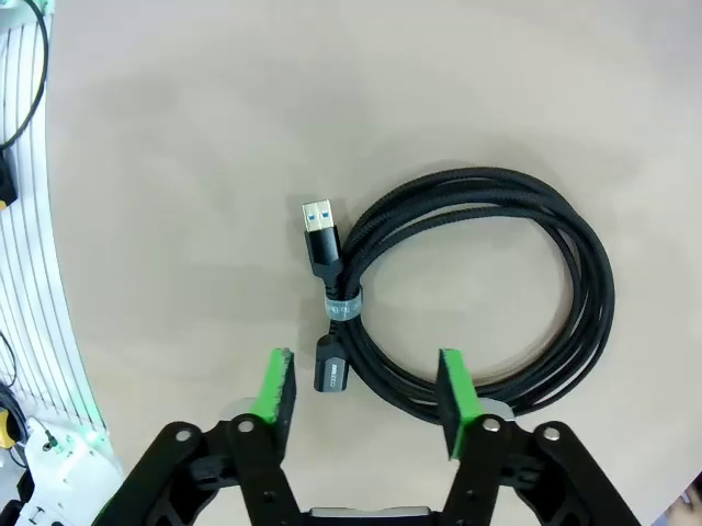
Question: Tell me the distance from the viewpoint to the spot at pixel 392,254. Roughly is fine. Reply in plain English.
Answer: The spot at pixel 392,254 is at a depth of 19 cm.

Question: What's the depth of the spot at pixel 103,264 in this frame? Roughly is fine. Reply in plain English.
Answer: The spot at pixel 103,264 appears at a camera distance of 21 cm.

Question: What's the distance from my viewpoint to the spot at pixel 305,266? Roughly is fine. Reply in plain English.
Answer: Relative to the camera, the spot at pixel 305,266 sits at a depth of 20 cm.

